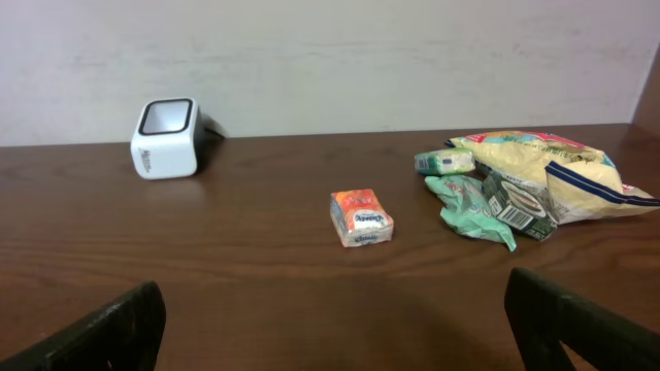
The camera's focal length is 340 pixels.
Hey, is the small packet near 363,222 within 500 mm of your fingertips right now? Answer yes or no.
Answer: Yes.
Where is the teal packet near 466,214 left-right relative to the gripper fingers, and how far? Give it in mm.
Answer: Right 151 mm.
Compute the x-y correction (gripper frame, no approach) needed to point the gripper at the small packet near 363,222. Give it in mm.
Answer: Right 37 mm, down 111 mm.
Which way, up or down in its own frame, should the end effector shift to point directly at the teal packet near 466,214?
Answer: Down.
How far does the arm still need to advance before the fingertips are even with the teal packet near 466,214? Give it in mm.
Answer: Around 248 mm.
